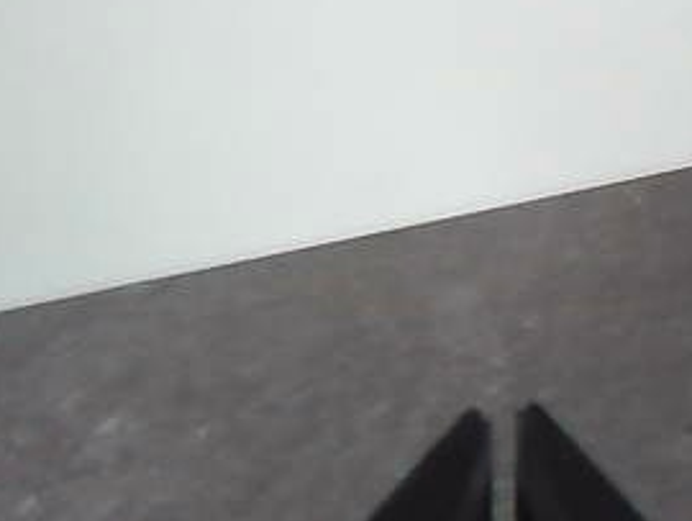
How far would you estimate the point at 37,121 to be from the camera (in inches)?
34.90

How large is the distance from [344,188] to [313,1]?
0.461ft

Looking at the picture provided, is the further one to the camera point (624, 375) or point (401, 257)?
point (401, 257)

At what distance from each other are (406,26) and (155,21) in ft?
0.588

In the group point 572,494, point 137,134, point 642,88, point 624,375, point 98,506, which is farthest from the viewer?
point 137,134

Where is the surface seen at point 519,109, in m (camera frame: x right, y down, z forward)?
(0.118, -0.104, 0.781)

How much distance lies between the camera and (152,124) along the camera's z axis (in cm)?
86.3

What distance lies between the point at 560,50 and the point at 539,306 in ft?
0.608

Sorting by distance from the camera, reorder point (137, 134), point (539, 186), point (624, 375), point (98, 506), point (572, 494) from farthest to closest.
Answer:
point (137, 134)
point (539, 186)
point (98, 506)
point (624, 375)
point (572, 494)

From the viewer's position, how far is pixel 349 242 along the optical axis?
866 millimetres

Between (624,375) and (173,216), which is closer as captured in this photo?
(624,375)

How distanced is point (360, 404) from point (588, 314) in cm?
13.8

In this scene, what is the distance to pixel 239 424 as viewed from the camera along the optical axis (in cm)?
68.8

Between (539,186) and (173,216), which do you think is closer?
(539,186)

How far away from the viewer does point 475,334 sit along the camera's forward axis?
0.680 metres

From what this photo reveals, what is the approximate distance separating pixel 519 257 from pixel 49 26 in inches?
14.72

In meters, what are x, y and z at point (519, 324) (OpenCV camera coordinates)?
(0.100, 0.038, 0.670)

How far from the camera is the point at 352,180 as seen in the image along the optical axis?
2.762 ft

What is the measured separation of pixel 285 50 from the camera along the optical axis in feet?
2.643

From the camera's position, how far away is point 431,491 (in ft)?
0.336

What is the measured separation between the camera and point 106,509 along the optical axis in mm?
661

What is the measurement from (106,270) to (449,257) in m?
0.298

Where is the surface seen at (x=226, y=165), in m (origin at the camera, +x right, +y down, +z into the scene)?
(-0.087, -0.070, 0.863)
